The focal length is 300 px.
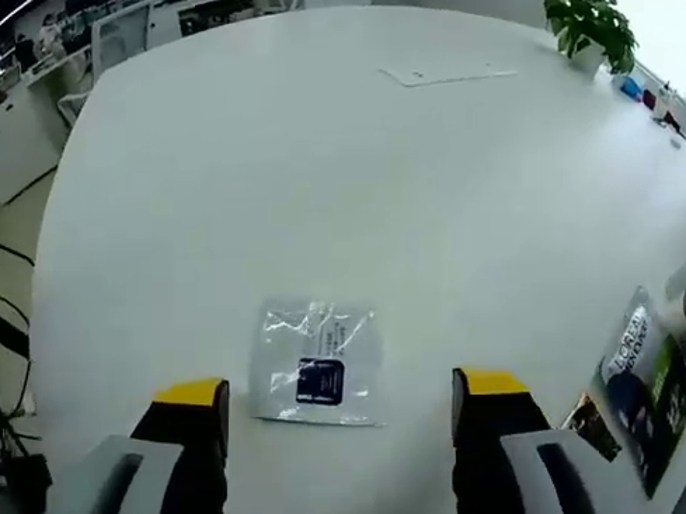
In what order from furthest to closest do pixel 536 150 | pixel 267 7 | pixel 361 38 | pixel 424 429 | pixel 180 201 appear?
pixel 267 7 > pixel 361 38 > pixel 536 150 > pixel 180 201 > pixel 424 429

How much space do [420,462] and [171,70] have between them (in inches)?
23.76

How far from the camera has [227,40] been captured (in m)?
0.47

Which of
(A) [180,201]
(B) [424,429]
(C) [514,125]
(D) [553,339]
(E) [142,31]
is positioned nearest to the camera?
(B) [424,429]

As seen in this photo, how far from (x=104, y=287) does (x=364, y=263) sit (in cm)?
18.3

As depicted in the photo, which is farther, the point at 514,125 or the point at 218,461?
the point at 514,125

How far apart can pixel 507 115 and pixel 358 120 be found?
0.640 feet

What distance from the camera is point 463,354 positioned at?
0.480 ft

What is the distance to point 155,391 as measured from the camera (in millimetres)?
128

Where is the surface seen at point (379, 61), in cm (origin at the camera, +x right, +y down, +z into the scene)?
(5.6, -28.7, 36.7)

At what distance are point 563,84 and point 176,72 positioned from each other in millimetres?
771

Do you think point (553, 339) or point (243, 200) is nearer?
point (553, 339)

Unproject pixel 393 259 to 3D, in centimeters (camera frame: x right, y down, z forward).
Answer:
(3.1, 0.1, 17.9)

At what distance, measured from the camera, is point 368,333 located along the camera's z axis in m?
0.15

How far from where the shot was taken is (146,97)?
32.3cm

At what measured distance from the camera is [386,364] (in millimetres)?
144

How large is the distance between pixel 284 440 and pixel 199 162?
224mm

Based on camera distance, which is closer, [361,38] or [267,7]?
[361,38]

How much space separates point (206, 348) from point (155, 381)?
39 millimetres

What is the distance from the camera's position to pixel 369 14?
0.59 metres

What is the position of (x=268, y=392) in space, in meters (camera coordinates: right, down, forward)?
(-0.036, 0.068, 0.134)

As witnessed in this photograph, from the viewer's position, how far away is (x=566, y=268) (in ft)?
0.58

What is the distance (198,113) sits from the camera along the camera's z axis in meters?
0.28
